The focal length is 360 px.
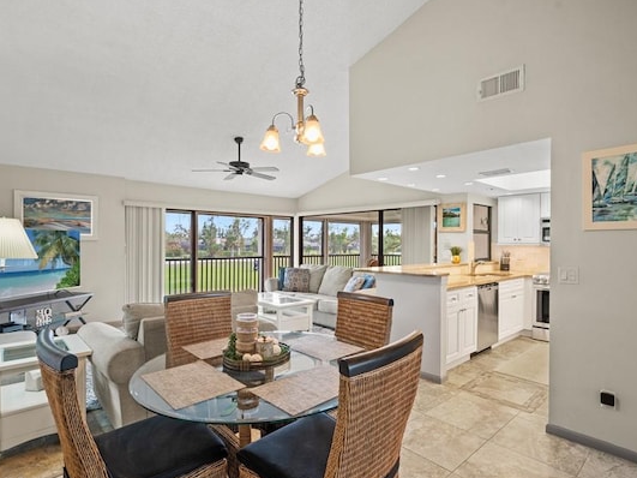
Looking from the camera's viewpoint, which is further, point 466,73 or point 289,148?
point 289,148

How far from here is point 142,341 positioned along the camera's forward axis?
254 cm

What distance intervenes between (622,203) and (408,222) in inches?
161

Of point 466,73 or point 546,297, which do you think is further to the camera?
point 546,297

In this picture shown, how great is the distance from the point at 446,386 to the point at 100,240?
5.33m

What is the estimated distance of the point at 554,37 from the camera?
8.32 ft

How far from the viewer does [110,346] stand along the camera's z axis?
2.53 m

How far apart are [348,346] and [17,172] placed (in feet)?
17.8

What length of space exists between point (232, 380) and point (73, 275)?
15.9 ft

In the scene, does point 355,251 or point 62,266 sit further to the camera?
point 355,251

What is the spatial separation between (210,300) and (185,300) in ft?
0.57

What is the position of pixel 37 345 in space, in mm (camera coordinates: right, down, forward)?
(-1011, 384, 1333)

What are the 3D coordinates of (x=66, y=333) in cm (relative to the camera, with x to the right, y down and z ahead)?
(-355, 133, 520)

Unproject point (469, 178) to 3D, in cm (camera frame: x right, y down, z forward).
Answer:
(176, -70, 420)

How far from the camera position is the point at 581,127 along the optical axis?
242cm

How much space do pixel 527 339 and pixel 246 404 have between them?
480 cm

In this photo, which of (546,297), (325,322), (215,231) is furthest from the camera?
(215,231)

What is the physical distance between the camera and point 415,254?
20.4ft

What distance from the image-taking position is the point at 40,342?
1.31 meters

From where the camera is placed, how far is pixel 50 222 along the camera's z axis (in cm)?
531

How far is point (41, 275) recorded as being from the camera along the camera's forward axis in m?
4.95

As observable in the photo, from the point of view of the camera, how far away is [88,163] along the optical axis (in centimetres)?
536

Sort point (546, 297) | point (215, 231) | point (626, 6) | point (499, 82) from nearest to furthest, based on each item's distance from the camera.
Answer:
point (626, 6) → point (499, 82) → point (546, 297) → point (215, 231)
